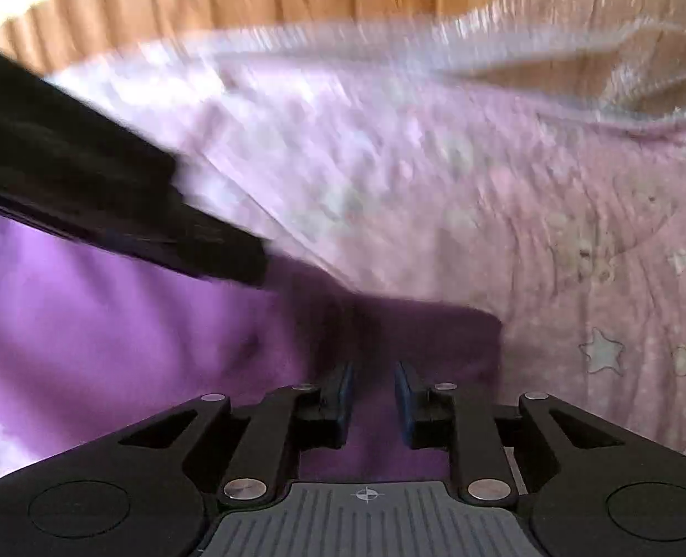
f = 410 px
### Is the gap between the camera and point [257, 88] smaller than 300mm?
No

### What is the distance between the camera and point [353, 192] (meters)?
Depth: 0.284m.

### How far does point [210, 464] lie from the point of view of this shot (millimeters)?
It's 74mm away.

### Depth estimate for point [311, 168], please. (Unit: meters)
Roughly 0.309m.

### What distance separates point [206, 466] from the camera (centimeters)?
It's about 7.2cm away.

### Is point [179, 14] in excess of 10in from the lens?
Yes

